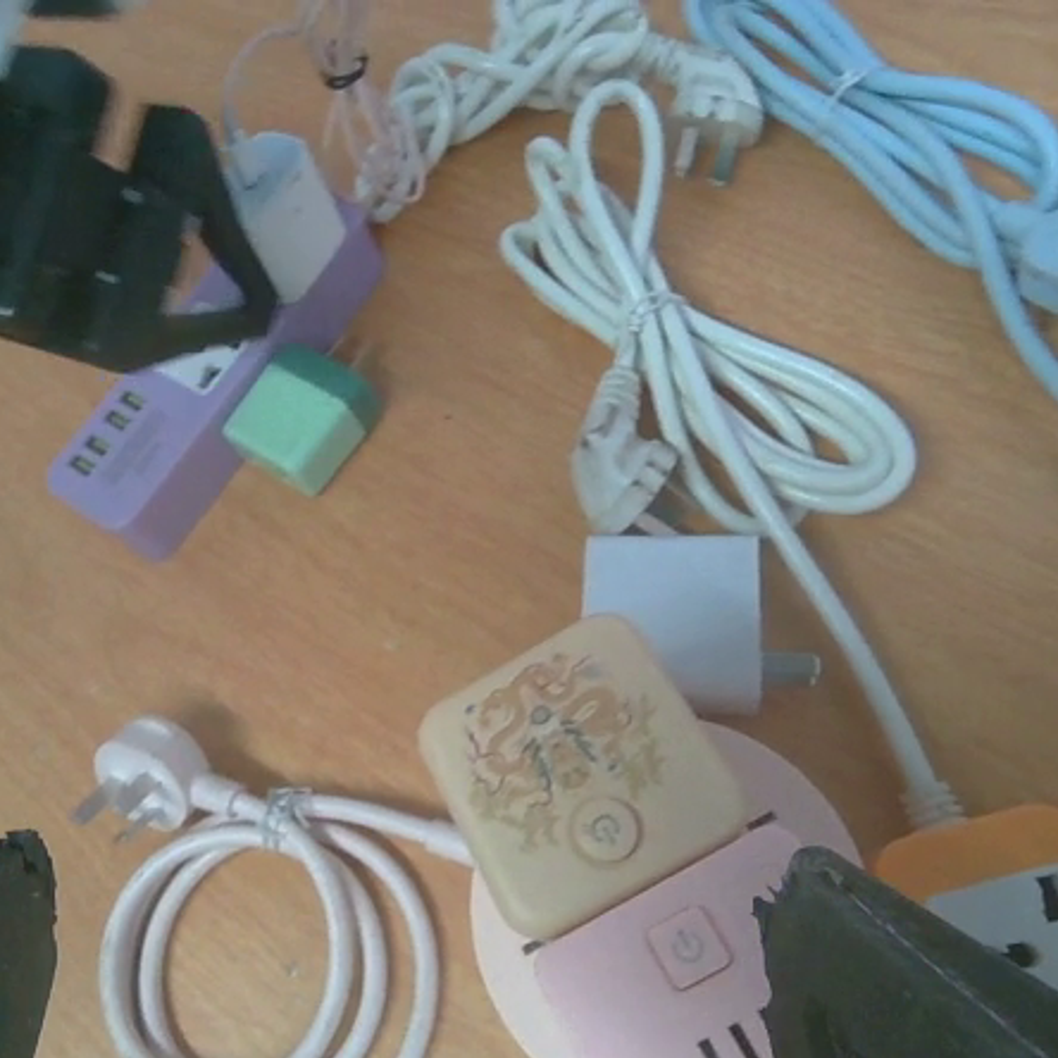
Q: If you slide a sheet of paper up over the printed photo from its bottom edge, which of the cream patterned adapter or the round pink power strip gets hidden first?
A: the round pink power strip
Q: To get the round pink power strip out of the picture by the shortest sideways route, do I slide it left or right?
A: right
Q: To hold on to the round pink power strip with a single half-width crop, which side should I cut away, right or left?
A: left
